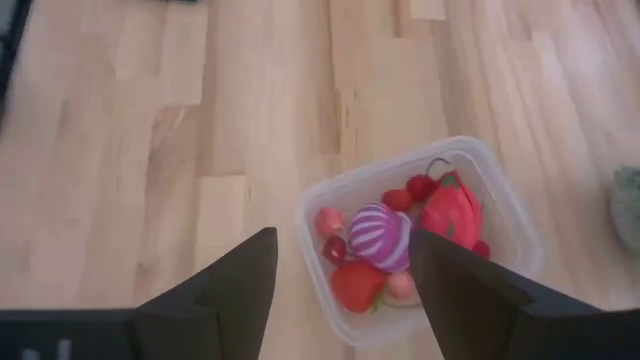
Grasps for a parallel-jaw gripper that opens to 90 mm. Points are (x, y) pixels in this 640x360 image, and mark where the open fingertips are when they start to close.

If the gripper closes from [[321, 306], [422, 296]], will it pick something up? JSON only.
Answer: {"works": true}

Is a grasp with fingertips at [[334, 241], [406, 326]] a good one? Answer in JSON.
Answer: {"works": false, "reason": "slips"}

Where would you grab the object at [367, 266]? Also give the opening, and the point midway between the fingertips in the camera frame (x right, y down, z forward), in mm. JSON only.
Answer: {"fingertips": [[321, 285], [412, 266]], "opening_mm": 79, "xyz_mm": [42, 77, 268]}

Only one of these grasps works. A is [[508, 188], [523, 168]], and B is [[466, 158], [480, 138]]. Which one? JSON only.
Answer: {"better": "B", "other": "misses"}

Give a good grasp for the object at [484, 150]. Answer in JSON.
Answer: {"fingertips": [[464, 161], [481, 135]]}

